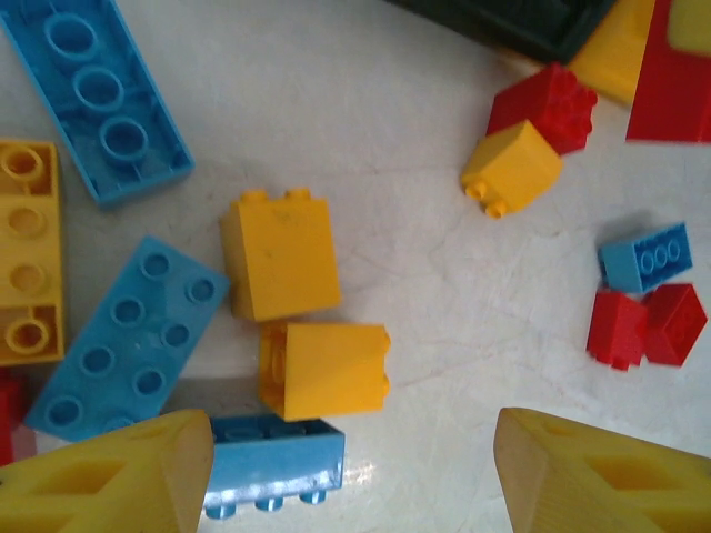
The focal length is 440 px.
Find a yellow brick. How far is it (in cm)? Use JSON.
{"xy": [324, 370], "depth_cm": 15.0}
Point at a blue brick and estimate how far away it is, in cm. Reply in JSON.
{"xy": [272, 461], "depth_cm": 14.0}
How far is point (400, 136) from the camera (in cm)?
20.9
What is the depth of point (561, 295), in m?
0.26
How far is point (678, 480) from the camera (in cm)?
6.2
